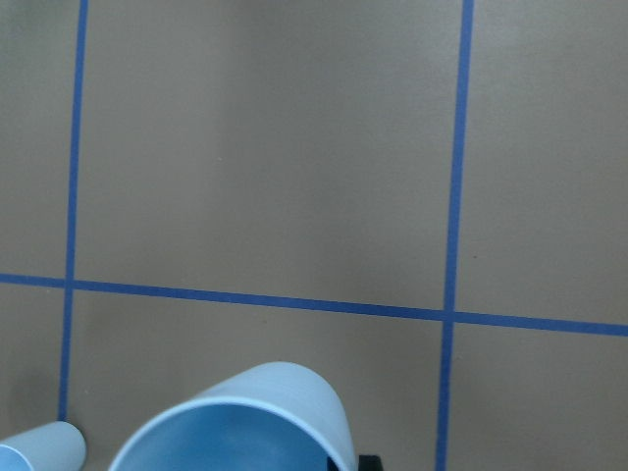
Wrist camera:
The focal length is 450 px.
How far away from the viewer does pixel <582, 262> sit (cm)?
40.6cm
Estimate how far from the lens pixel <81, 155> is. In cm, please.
48.6cm
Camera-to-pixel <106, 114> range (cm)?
48.2cm
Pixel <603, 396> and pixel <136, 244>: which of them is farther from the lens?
pixel <136, 244>
